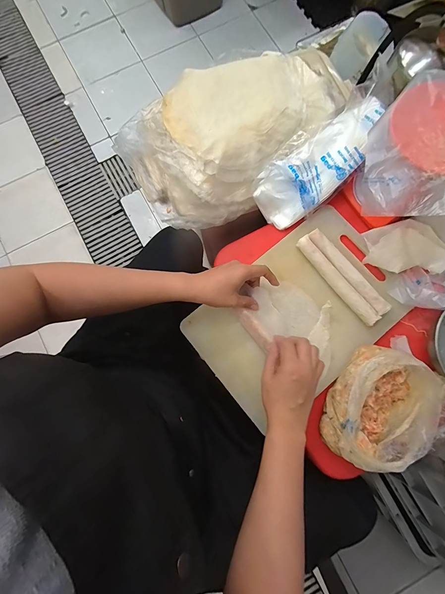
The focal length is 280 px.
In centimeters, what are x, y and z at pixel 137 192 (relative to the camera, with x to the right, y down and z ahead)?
(-37.6, -46.3, 123.8)

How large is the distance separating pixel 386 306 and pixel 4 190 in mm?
1531

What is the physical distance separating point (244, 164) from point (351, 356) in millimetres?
406

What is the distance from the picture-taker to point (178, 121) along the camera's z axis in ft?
1.723

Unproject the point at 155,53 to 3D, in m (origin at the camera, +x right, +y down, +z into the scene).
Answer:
(-0.337, -1.219, 1.404)

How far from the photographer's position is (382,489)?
70.7 centimetres

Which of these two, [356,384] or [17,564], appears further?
[356,384]

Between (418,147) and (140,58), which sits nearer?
(418,147)

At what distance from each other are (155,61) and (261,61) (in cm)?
120.9

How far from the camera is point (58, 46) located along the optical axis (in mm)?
1410

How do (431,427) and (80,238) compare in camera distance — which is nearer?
(431,427)

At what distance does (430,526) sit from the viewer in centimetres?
62.9

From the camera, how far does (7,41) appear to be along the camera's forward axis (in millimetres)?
1447

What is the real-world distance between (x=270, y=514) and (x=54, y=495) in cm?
27.5

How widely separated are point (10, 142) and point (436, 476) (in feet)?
6.527

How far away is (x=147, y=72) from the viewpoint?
143.9 cm

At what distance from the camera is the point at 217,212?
1.853 ft

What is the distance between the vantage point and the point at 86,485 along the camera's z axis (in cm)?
19.3

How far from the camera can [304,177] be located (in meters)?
0.509

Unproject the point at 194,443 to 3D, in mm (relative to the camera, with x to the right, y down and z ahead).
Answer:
(-46, 244, 468)

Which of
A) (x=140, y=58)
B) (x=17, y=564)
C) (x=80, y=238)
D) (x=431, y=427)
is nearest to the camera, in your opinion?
(x=17, y=564)

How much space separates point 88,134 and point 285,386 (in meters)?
1.419

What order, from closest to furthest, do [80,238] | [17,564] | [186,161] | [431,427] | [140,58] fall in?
1. [17,564]
2. [431,427]
3. [186,161]
4. [80,238]
5. [140,58]
